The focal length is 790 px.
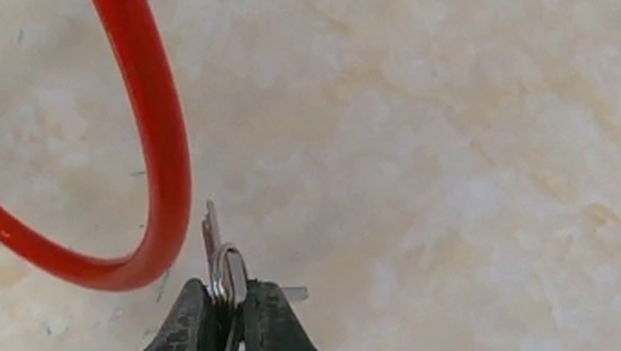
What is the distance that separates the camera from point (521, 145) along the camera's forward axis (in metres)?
0.442

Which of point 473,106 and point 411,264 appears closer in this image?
point 411,264

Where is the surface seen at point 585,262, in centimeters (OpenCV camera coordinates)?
(14.6, 4.6, 42.9)

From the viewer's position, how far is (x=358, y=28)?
447 millimetres

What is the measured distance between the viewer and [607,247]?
434 millimetres

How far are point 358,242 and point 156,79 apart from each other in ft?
0.823

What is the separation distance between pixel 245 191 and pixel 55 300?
4.35 inches

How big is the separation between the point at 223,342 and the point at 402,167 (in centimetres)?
32.2

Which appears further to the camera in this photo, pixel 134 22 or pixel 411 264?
pixel 411 264

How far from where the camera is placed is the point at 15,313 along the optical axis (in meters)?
0.379

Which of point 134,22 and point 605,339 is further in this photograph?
point 605,339

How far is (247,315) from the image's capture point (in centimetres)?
12.2

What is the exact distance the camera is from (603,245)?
0.434m

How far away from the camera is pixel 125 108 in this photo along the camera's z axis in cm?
41.4

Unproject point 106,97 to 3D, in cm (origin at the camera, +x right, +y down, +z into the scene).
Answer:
(-10.9, -4.1, 41.4)

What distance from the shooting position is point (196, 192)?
1.358 feet

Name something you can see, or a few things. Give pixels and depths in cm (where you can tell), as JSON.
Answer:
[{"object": "key", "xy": [223, 260]}, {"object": "worktop", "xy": [583, 200], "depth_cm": 43.9}]

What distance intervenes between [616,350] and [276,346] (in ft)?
1.181
